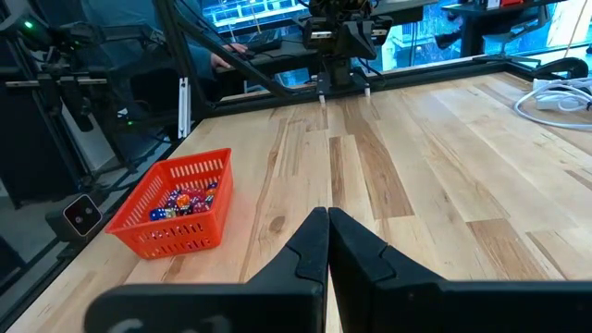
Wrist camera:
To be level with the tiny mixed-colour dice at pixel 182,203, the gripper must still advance 26.2 centimetres.
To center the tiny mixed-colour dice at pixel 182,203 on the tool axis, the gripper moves 17.2 centimetres left and 13.1 centimetres down.
